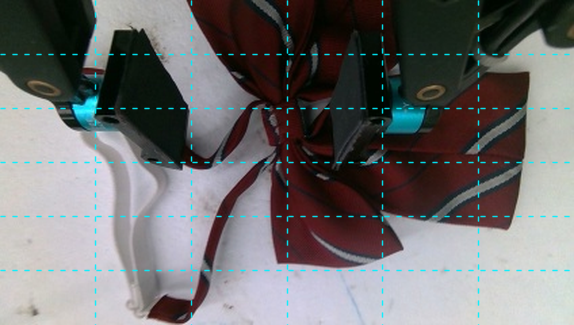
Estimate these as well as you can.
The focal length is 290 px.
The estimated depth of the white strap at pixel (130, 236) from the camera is 150 millimetres.
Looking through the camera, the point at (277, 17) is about 89 millimetres away.
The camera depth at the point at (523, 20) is 56 millimetres.
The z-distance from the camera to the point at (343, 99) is 83 millimetres.
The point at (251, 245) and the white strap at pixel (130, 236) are 63 millimetres apart.
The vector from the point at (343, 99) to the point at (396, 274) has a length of 97 millimetres.
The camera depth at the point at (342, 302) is 145 millimetres.
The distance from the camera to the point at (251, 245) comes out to 144 millimetres.
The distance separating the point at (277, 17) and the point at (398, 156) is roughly 61 millimetres.
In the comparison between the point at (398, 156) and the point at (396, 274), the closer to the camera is the point at (398, 156).
